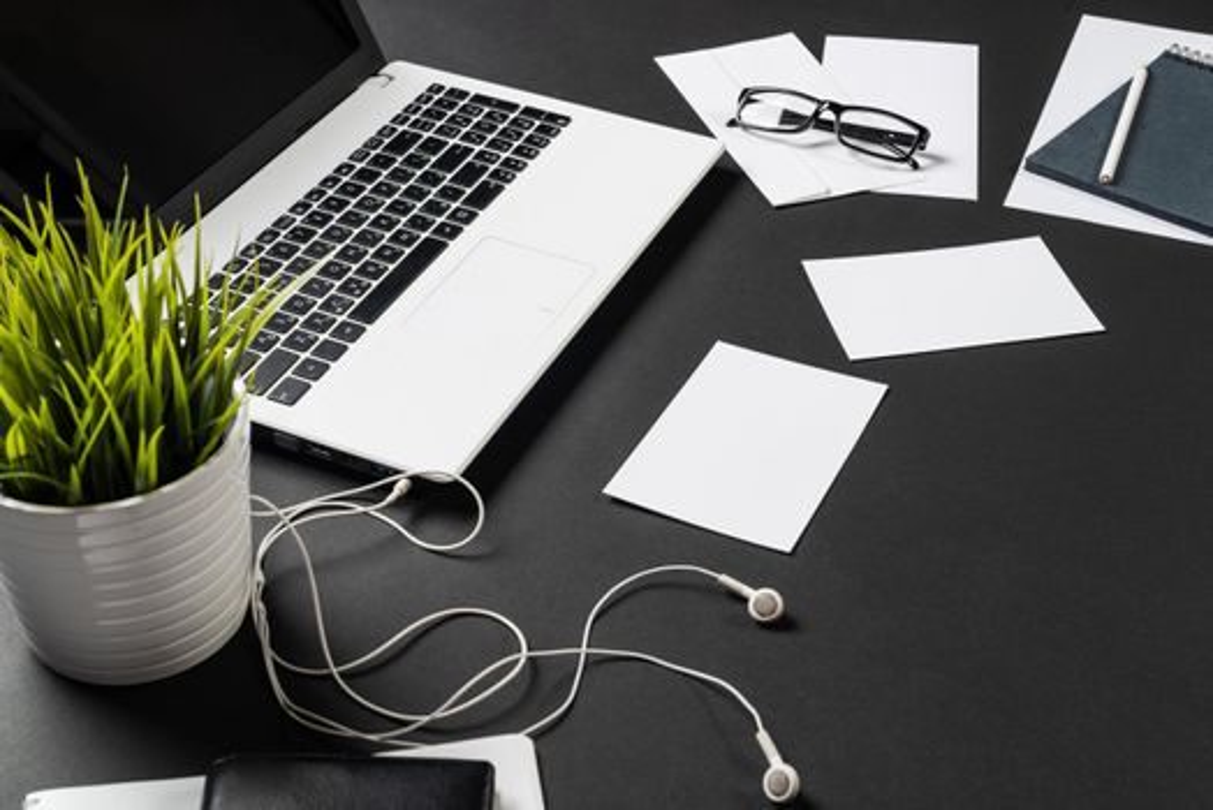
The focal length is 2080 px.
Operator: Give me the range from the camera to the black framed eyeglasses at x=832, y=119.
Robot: The black framed eyeglasses at x=832, y=119 has a depth from the camera of 4.8 feet.
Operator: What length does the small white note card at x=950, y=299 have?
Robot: In real life, the small white note card at x=950, y=299 is about 0.5 feet long.
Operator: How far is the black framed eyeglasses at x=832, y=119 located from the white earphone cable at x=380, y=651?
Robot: The estimated distance from the white earphone cable at x=380, y=651 to the black framed eyeglasses at x=832, y=119 is 1.9 feet.
